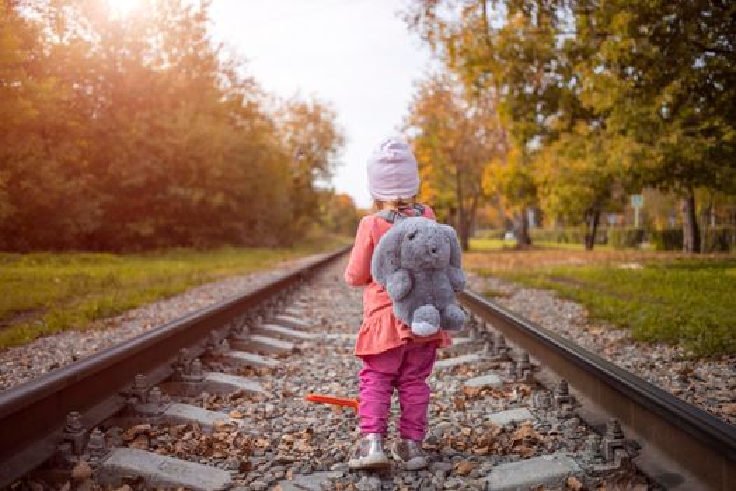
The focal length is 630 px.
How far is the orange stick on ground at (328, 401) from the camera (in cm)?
360.9
